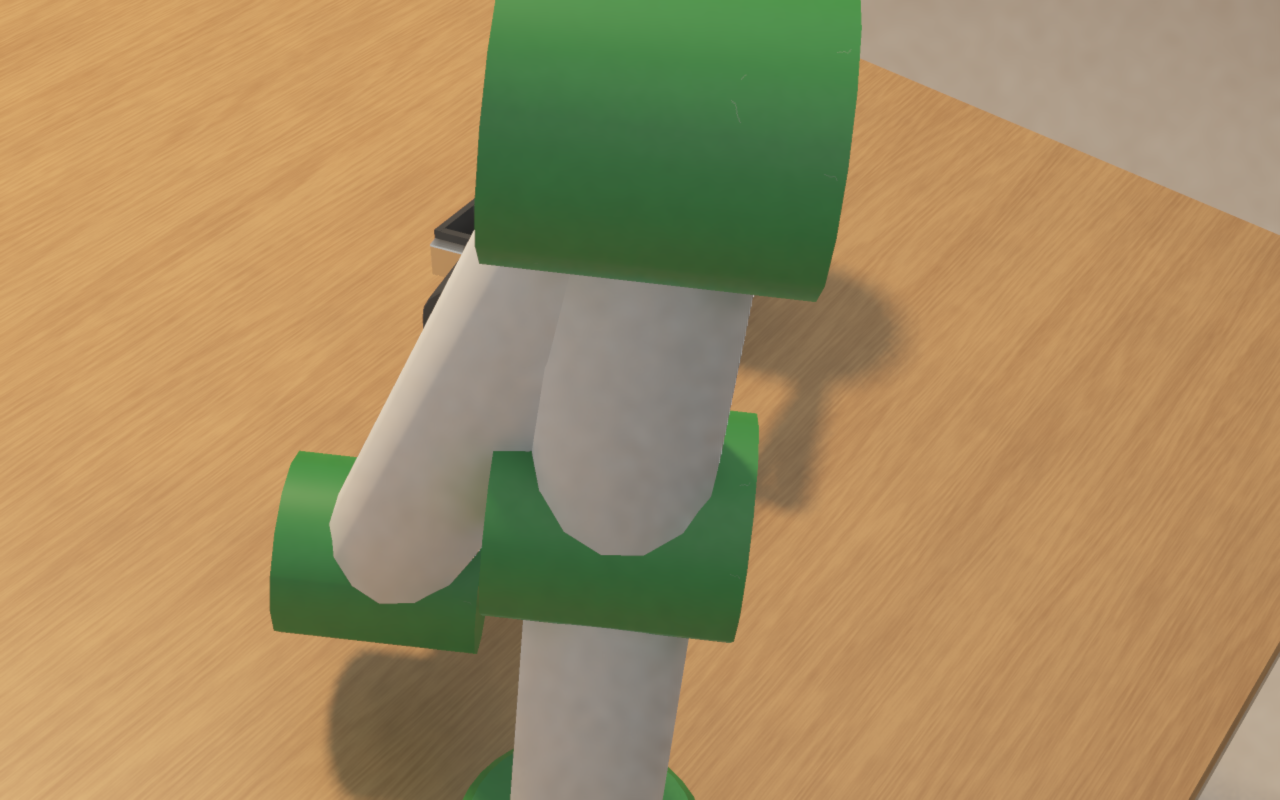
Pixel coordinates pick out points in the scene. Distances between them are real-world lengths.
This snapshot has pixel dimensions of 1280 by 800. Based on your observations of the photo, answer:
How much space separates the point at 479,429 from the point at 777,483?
0.349 meters

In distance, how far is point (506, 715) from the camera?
71.1cm

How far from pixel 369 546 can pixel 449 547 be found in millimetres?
35

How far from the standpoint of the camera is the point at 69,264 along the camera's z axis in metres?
0.893

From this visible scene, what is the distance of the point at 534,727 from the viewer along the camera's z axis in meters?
0.570

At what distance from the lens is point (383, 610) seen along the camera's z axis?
643mm

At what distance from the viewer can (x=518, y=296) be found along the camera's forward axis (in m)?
0.426

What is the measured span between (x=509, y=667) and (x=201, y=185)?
358 millimetres

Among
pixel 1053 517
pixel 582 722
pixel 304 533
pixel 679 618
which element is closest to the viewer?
pixel 679 618

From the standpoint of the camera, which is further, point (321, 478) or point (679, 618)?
point (321, 478)

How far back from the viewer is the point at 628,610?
0.508 m

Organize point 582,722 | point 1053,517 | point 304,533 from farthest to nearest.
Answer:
point 1053,517, point 304,533, point 582,722

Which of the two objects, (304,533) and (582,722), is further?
(304,533)

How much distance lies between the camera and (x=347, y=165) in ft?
3.202

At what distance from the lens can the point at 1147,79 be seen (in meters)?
2.664

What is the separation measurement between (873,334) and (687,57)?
562mm

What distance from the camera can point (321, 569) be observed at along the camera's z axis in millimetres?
638

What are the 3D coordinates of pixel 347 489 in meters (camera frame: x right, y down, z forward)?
(-0.097, 0.030, 0.606)

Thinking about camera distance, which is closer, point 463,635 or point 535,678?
point 535,678

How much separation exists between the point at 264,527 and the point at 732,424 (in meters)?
0.322

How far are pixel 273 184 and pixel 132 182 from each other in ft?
0.236

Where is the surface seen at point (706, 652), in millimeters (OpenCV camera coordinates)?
(27, 103, 744)

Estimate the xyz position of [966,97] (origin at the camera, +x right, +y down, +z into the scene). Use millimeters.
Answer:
(462, -428, 2581)
